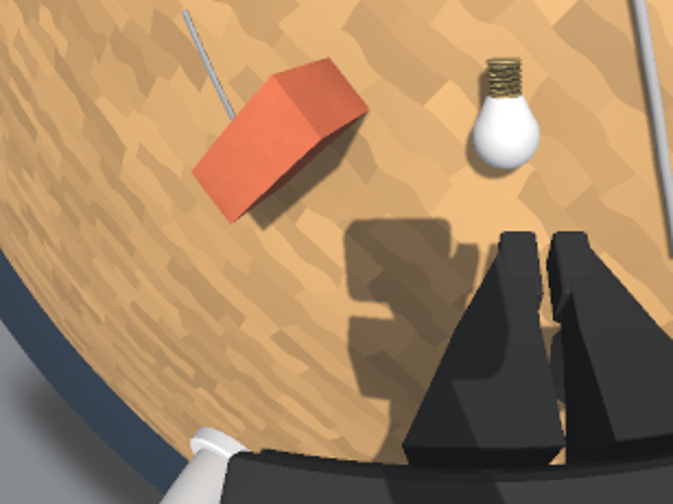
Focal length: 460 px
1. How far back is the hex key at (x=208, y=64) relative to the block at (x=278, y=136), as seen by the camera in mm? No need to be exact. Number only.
52
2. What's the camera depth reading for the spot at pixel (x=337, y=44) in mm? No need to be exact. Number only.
190
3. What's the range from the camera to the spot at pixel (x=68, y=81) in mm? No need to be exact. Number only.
299
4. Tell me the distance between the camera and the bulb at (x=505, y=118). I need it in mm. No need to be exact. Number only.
151
